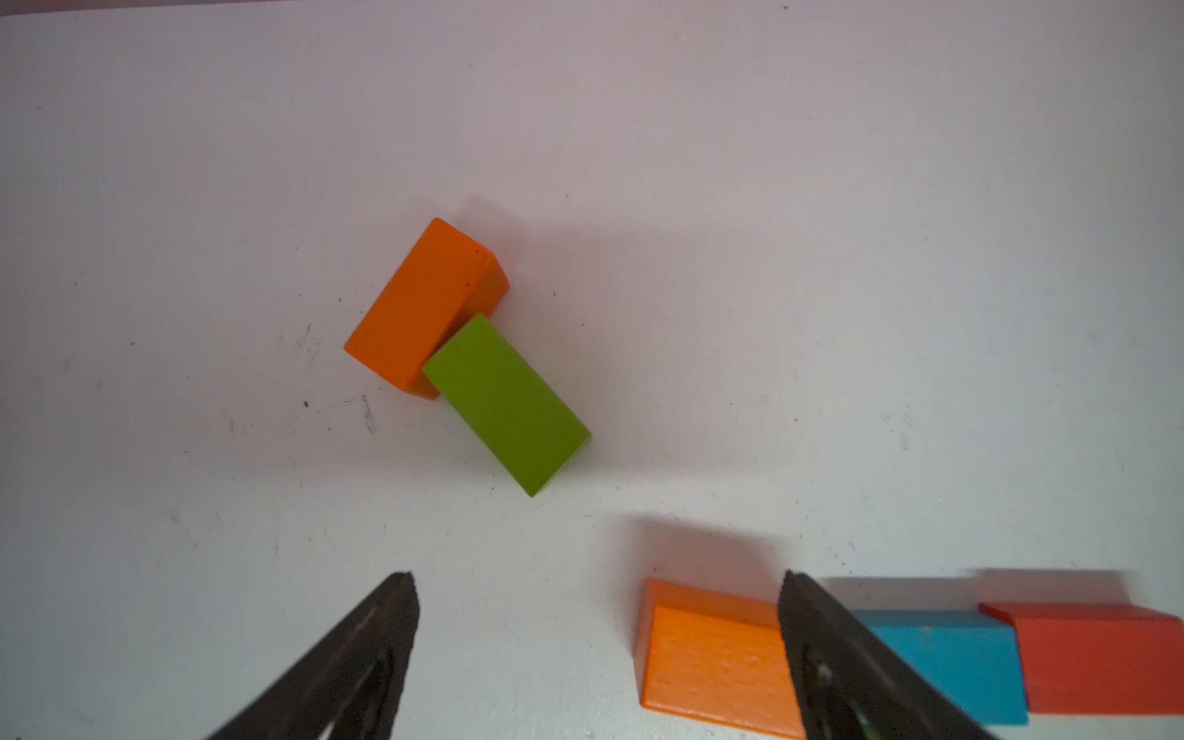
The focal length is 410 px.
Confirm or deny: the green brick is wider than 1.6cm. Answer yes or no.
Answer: yes
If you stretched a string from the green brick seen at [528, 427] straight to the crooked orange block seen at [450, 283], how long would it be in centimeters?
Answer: approx 6.0cm
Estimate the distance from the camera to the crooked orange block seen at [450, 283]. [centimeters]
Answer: Somewhere near 15.8cm.
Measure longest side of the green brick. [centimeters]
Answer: 6.0cm, roughly.
